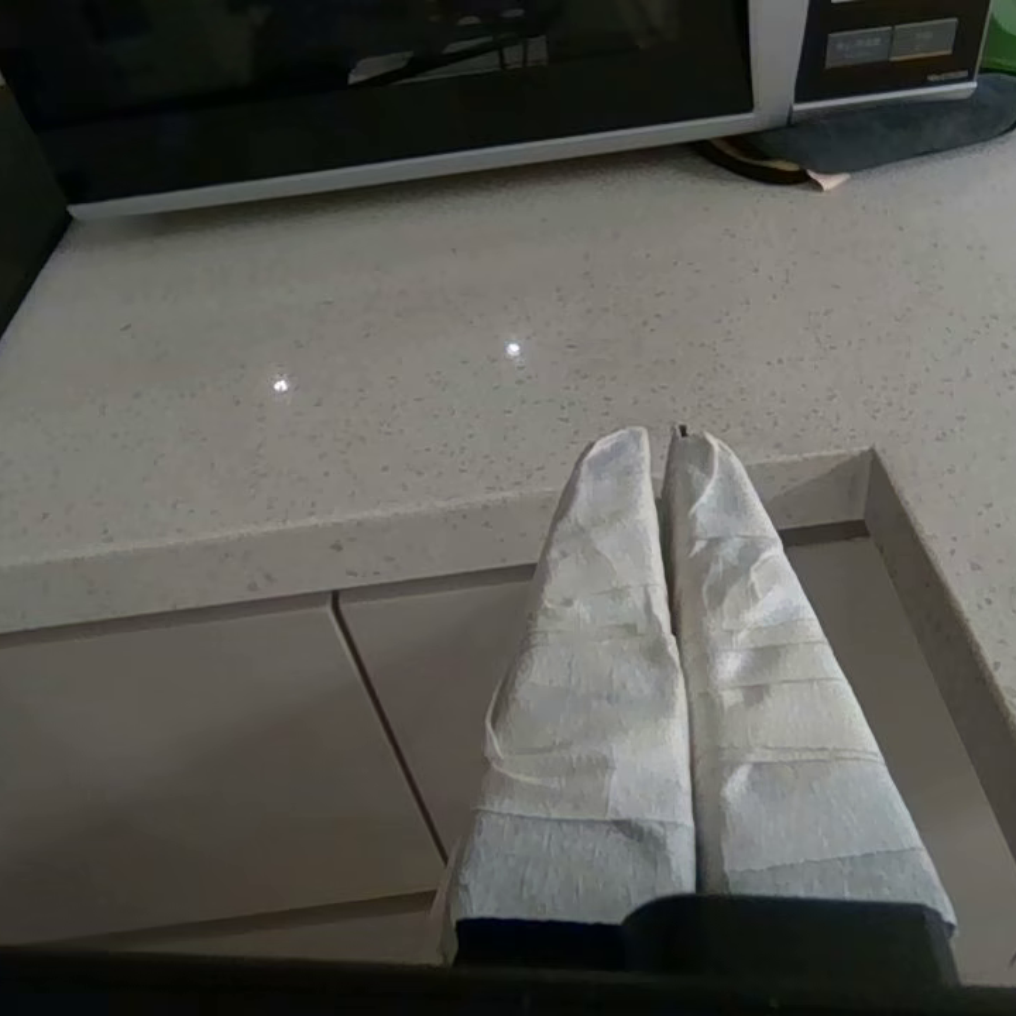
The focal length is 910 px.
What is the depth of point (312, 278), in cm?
46.9
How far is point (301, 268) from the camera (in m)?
0.477
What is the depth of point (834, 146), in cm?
47.6
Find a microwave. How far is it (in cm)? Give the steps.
Location: (199, 103)
Edges: (20, 108), (853, 108)
Apparent size = 853 - 20 = 833 px
Physical size ~ 41.3 cm
Distance from the camera = focal length * physical size / apparent size = 910 * 41.3 / 833 = 45.1 cm
